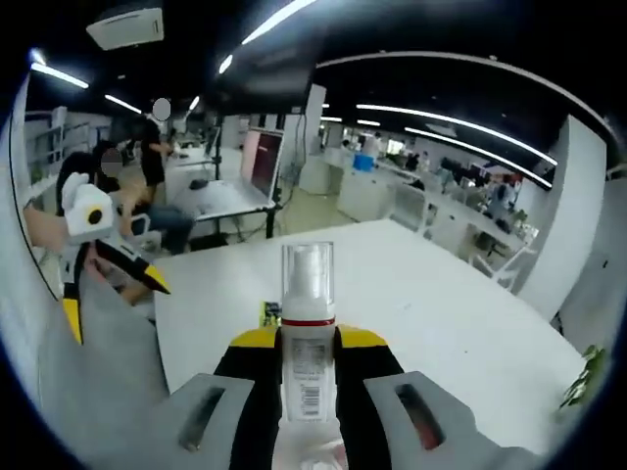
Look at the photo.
A string stretched from the pump bottle at (307, 333) to point (217, 230) would measure 1.926 metres.
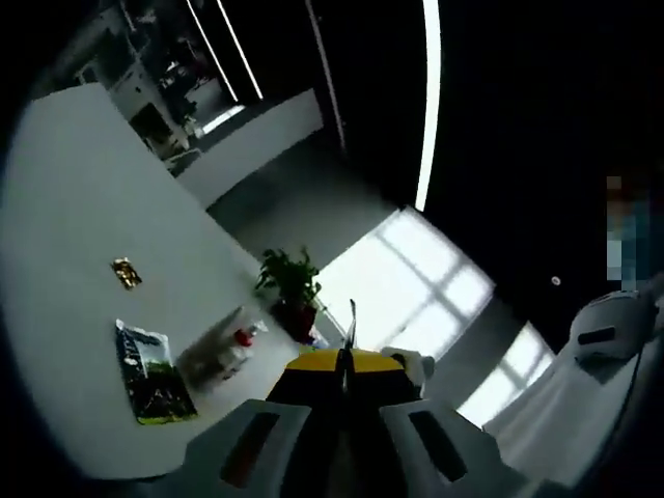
A string stretched from the potted plant at (289, 287) to point (362, 297) would measure 1.638 metres.
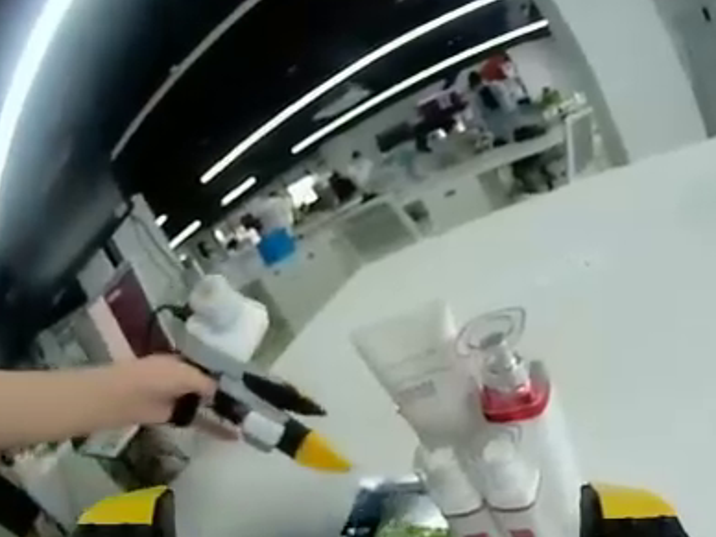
A string stretched from the bottles at (502, 475) to point (347, 34) would measure 4.297 metres.
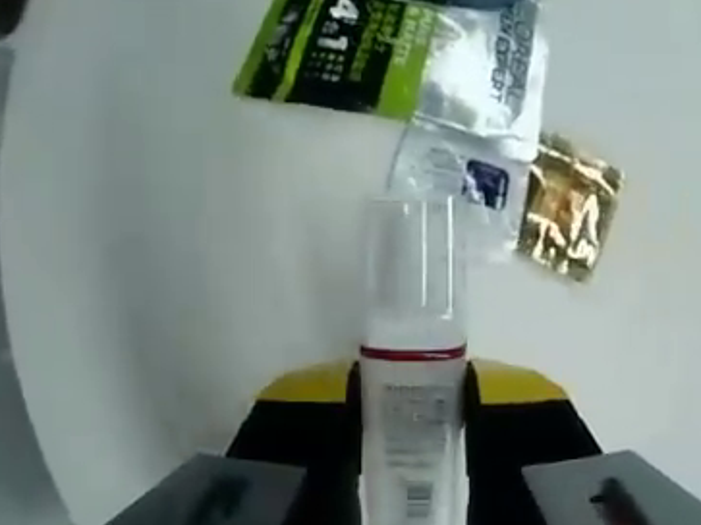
A string stretched from the white table at (153, 240) to the gold sachet at (570, 207) would measure 0.214 metres.
